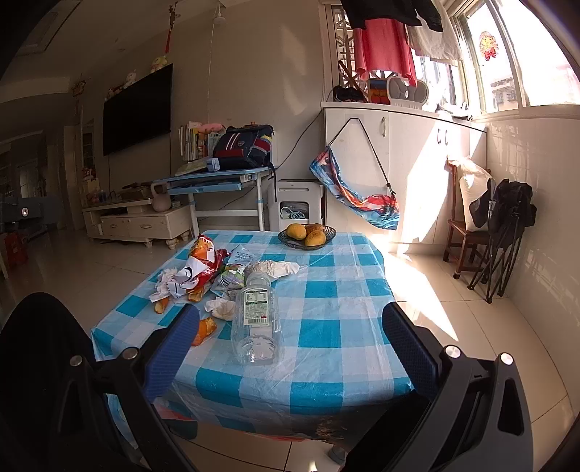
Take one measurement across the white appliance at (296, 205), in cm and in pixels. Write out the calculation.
Real size: about 35.5 cm
Endpoints: (268, 205), (321, 205)
Size in pixels = 321 - 268 = 53 px
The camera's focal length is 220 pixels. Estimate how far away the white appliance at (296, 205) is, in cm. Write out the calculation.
Depth = focal length * real size / size in pixels = 220 * 35.5 / 53 = 147.4 cm
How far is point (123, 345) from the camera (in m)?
0.23
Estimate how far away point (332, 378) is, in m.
0.21
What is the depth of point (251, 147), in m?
1.21
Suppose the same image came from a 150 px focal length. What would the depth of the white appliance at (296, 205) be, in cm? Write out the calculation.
Depth = focal length * real size / size in pixels = 150 * 35.5 / 53 = 100.5 cm
